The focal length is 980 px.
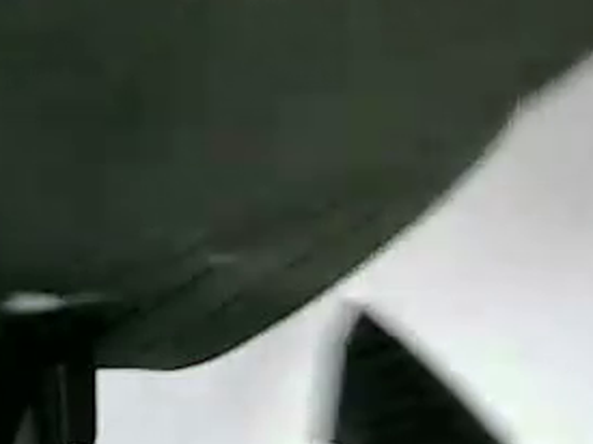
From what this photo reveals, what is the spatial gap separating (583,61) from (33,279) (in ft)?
0.24

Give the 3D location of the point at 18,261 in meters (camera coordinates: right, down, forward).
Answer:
(-0.034, 0.005, 0.118)

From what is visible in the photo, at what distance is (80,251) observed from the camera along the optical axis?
118mm

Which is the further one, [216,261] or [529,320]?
[529,320]

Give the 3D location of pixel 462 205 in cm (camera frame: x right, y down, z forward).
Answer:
(2.3, -0.2, 14.3)

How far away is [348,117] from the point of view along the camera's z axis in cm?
11.9

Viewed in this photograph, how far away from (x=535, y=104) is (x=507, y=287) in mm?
36

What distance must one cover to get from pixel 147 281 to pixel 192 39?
3.1cm

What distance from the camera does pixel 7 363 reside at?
0.12 m

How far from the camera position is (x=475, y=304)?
0.16m

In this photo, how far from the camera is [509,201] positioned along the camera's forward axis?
145mm

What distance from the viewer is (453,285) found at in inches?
6.12

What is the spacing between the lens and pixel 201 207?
11.7cm

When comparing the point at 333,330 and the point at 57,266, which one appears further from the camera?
the point at 333,330

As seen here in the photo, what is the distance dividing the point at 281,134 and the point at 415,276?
0.144 feet

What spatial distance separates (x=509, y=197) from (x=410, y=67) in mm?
33

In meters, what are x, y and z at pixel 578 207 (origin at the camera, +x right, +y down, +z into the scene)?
(0.039, -0.002, 0.150)

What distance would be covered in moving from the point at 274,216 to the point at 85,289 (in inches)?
0.99

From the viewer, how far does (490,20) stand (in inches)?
4.73

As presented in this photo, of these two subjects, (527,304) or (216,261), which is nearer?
(216,261)

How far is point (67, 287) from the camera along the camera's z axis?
12.0 centimetres
